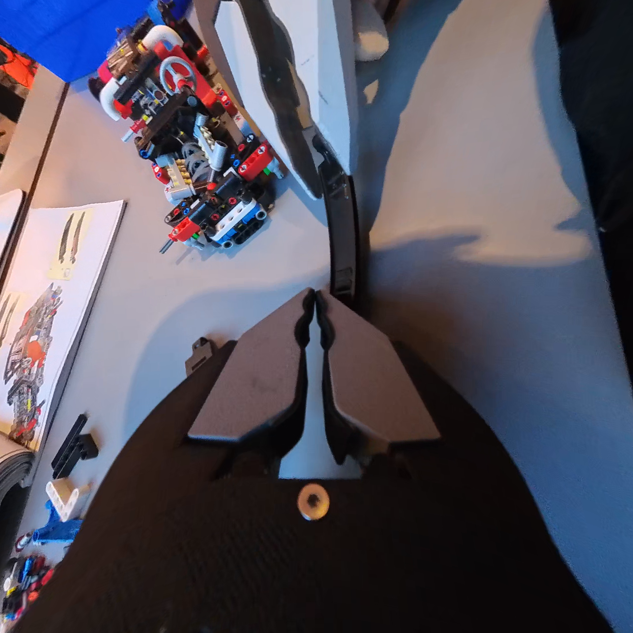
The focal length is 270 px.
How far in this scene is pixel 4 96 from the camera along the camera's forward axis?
5.241ft

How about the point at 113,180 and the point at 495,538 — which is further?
the point at 113,180

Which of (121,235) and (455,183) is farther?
(121,235)

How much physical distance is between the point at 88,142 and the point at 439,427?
0.49m

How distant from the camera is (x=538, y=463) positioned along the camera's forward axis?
103 millimetres

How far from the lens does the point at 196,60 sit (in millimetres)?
245

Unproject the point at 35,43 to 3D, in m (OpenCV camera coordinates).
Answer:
(-0.384, -0.373, 0.363)

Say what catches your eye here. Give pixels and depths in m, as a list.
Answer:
- panel [342, 236]: 0.141 m
- half-built Lego chassis [198, 161]: 0.180 m
- instruction booklet [51, 308]: 0.277 m
- blue bin [68, 31]: 0.333 m

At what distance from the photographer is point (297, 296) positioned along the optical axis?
0.12 meters

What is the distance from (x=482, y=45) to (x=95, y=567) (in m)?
0.26

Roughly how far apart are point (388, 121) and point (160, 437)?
0.20 metres

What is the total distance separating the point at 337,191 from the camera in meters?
0.14

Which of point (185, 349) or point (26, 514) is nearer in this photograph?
point (185, 349)

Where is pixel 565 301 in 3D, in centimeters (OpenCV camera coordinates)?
(10.5, -0.6, 11.1)

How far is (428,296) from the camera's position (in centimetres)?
13.4

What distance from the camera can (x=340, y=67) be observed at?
107 millimetres

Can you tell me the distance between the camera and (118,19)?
30.4cm

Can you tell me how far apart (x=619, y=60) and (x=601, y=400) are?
0.14m
